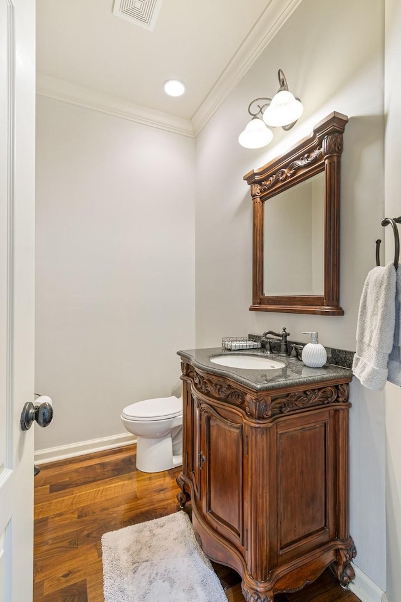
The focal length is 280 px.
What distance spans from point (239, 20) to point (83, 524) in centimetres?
310

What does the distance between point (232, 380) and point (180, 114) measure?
2.54 m

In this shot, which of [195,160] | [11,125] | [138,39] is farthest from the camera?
[195,160]

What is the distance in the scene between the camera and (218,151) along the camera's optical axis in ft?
7.68

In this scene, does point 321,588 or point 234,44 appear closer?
point 321,588

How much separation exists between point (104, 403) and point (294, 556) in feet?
5.69

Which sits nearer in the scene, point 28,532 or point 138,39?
point 28,532

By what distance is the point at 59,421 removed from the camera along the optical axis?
2.21 meters

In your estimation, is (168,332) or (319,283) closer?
(319,283)

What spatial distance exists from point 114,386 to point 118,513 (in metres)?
0.95

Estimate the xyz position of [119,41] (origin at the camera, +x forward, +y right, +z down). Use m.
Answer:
(1.89, -0.54, -1.74)

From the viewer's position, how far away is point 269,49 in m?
1.75

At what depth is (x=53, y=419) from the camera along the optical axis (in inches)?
87.8

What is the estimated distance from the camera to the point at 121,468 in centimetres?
211

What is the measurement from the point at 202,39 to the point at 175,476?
2.98 metres

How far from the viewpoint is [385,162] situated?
1.12 metres

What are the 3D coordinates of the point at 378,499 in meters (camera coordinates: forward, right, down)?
(1.12, 0.70, 0.79)

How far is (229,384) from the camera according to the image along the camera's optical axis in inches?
46.0

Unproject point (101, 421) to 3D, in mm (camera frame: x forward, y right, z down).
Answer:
(2357, -826, 1010)

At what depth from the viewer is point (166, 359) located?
2613 millimetres

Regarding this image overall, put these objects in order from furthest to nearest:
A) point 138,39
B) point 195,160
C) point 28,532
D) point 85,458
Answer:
1. point 195,160
2. point 85,458
3. point 138,39
4. point 28,532

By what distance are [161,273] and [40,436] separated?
5.34 feet

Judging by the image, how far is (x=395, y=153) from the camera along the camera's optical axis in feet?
3.41
